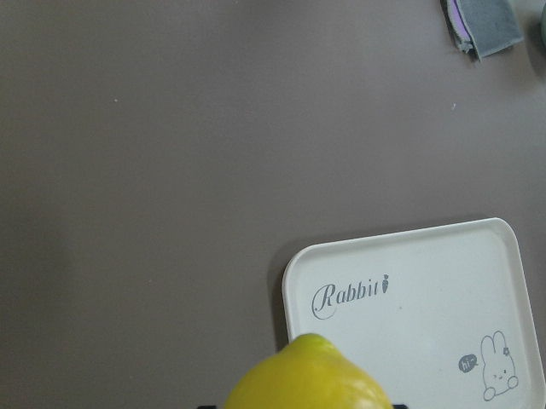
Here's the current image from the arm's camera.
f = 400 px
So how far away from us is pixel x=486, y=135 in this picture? ~48cm.
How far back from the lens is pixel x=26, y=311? ~24cm.
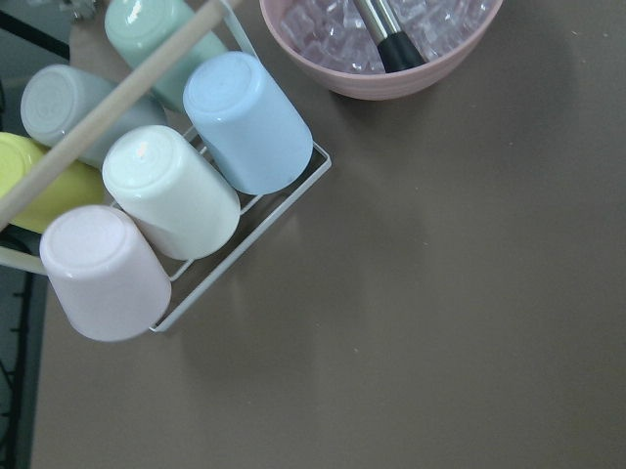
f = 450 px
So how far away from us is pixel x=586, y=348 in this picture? ~36cm.
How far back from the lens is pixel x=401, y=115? ~43cm.
